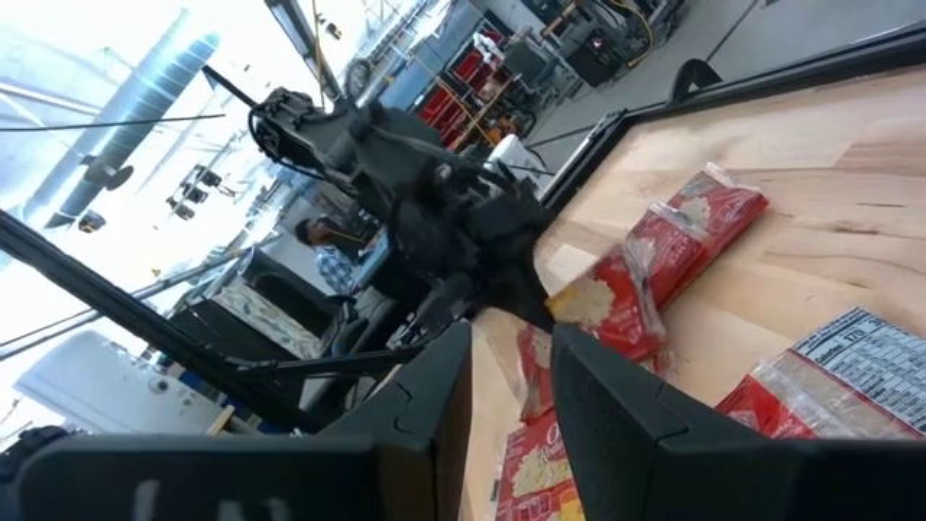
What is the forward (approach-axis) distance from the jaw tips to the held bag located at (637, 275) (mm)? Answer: 282 mm.
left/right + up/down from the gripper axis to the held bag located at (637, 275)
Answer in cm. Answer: Right by 14.0 cm, then down by 9.9 cm.
